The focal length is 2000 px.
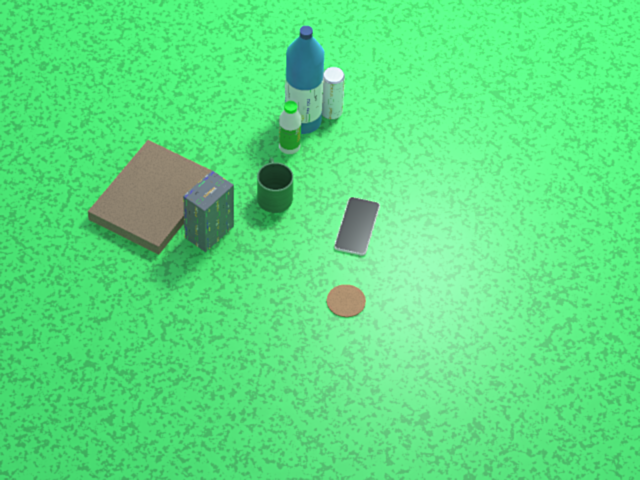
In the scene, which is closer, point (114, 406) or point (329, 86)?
point (114, 406)

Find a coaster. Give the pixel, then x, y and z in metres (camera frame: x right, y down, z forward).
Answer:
(346, 300), at (0.059, 0.134, 4.427)

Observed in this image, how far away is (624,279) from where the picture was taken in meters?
4.491

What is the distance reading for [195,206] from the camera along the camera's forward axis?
14.408 feet

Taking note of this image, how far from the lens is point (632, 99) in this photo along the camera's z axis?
15.800 feet

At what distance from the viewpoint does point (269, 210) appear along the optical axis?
14.990ft

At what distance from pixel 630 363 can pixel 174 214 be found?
107.2cm

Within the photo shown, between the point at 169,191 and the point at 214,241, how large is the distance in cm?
16.5

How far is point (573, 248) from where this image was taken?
4539 millimetres

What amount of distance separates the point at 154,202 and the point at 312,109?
0.436 meters

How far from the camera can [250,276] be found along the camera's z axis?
446.4 centimetres

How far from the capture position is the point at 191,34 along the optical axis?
489.8cm

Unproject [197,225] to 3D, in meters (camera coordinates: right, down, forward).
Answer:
(-0.273, -0.032, 4.442)

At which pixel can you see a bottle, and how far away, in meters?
[305, 78], 4.561 meters

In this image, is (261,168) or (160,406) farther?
(261,168)

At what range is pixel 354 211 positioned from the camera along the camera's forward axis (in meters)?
4.573

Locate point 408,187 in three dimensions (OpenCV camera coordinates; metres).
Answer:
(0.205, -0.122, 4.631)

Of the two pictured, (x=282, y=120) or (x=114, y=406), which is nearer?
(x=114, y=406)

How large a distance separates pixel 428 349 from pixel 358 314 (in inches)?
6.95
